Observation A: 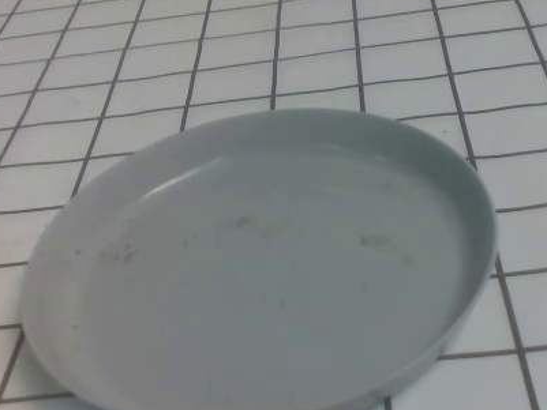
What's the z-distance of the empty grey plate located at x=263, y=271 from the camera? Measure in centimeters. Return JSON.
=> {"answer_cm": 36.4}
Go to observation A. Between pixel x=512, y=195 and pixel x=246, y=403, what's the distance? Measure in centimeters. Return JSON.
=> {"answer_cm": 16.9}
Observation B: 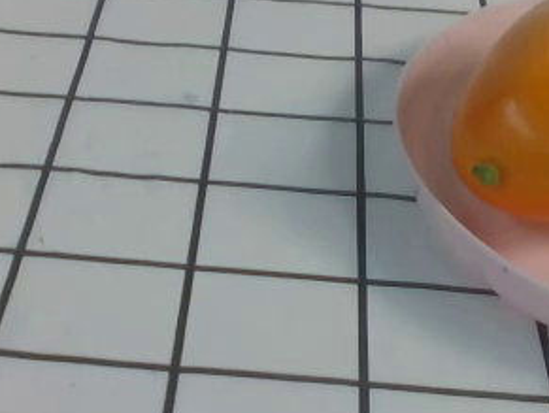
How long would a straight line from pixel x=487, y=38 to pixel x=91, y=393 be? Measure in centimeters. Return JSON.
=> {"answer_cm": 19.4}
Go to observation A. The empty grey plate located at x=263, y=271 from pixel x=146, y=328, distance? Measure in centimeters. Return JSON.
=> {"answer_cm": 5.6}
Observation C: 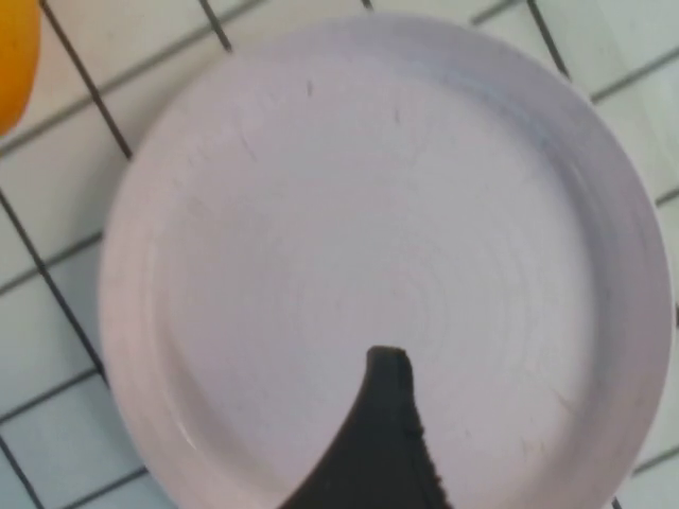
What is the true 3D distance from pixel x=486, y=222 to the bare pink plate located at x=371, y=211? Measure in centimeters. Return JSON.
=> {"answer_cm": 4.2}
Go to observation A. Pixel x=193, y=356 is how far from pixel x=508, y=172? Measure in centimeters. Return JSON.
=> {"answer_cm": 18.2}
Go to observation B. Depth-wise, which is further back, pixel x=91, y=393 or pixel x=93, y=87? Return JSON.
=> {"answer": "pixel x=93, y=87"}
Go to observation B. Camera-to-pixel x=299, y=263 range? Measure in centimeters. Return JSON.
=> {"answer_cm": 32.2}
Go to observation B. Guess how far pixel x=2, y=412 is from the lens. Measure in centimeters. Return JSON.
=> {"answer_cm": 27.4}
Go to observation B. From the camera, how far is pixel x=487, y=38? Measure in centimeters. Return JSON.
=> {"answer_cm": 39.5}
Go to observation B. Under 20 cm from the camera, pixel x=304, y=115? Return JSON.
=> {"answer": false}
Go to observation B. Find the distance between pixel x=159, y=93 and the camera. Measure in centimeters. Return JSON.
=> {"answer_cm": 38.7}
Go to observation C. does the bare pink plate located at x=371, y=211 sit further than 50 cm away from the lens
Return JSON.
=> {"answer": false}
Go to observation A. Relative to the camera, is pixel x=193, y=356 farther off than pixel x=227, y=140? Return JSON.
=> {"answer": false}
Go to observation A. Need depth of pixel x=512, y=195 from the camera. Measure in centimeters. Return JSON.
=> {"answer_cm": 38.9}
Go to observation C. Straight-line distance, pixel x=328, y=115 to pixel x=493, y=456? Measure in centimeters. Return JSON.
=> {"answer_cm": 14.2}
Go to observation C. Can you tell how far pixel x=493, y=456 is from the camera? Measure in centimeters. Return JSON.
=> {"answer_cm": 24.4}
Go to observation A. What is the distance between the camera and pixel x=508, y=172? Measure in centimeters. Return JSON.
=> {"answer_cm": 40.5}
